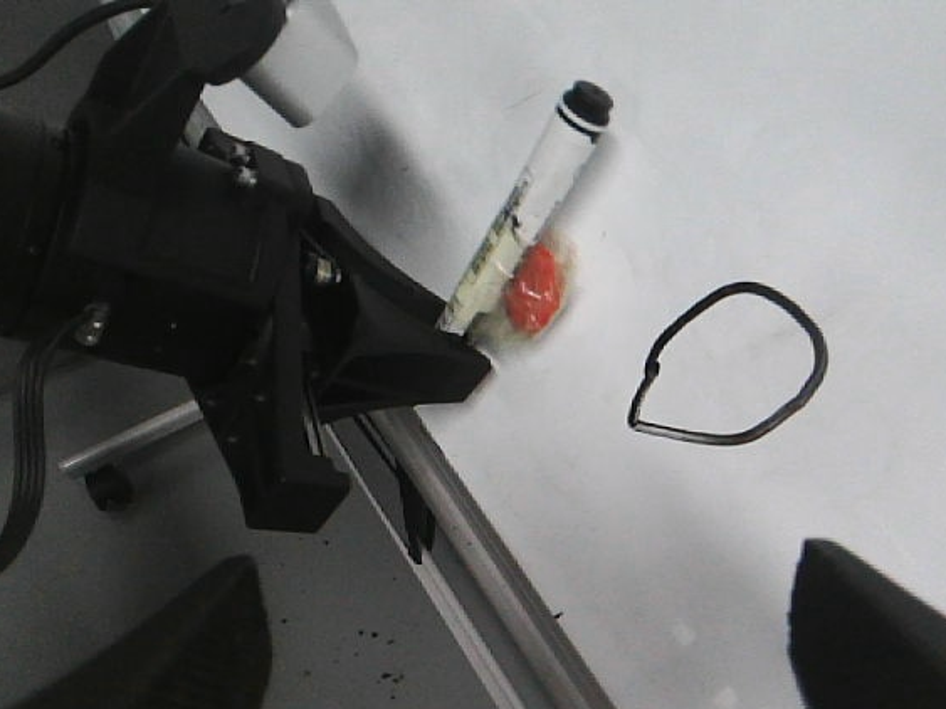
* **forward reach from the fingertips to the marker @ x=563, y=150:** 0.147 m
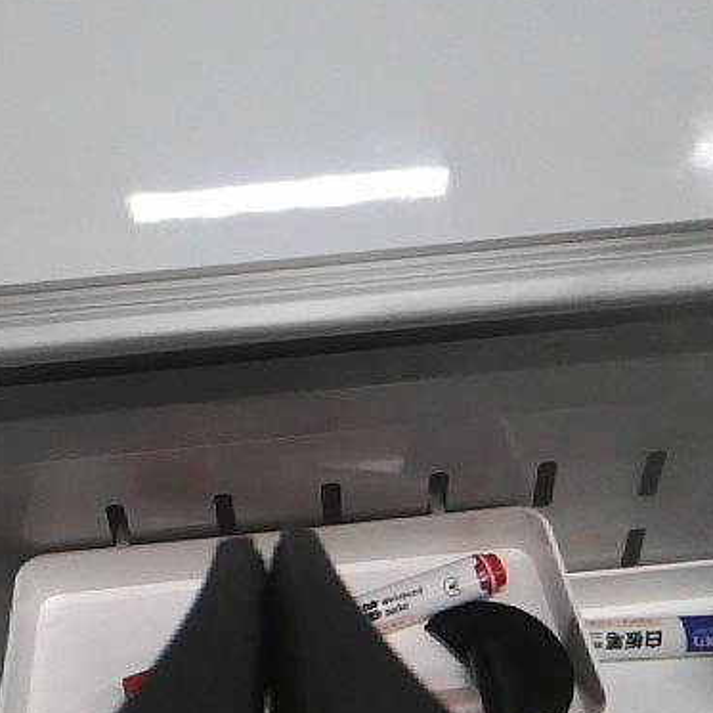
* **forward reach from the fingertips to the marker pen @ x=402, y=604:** 0.197 m
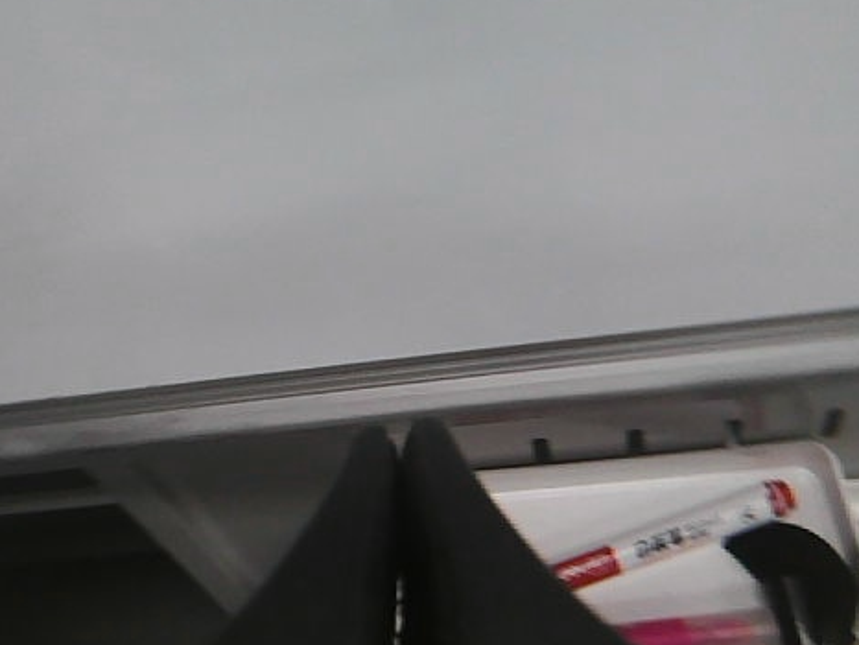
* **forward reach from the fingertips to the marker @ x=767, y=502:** 0.227 m
